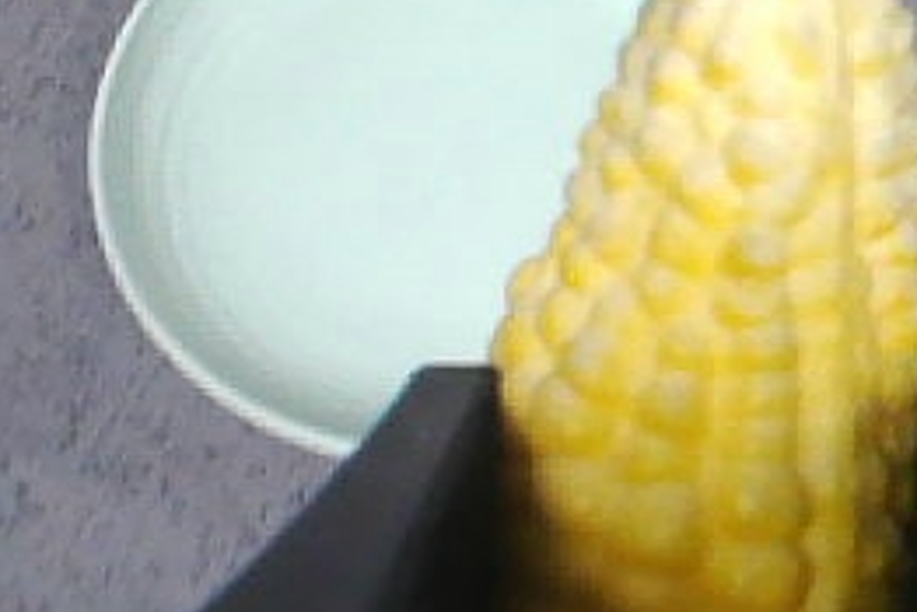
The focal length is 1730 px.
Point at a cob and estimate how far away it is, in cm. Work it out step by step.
Pixel: (726, 326)
Edges: (505, 411), (914, 414)
Size in the image = √((914 - 505)² + (414 - 411)²) = 409 px
Actual size ≈ 2.6 cm
Depth = focal length · actual size / size in the image = 1730 · 2.6 / 409 = 11.0 cm
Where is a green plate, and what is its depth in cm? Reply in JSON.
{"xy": [351, 82], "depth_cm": 49.1}
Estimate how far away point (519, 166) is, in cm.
47.9
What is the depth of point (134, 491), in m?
0.43
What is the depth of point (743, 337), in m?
0.10
